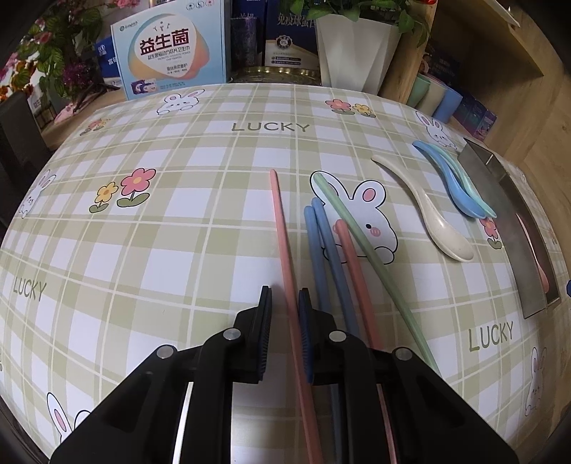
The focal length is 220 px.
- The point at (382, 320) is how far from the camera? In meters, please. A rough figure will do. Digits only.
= 0.13
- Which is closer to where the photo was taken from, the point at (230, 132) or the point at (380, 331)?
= point at (380, 331)
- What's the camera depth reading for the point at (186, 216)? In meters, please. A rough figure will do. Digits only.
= 0.16
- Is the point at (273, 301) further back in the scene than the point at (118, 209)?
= No
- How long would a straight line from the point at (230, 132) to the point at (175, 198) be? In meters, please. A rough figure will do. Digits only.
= 0.11
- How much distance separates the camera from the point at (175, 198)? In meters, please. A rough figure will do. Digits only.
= 0.17
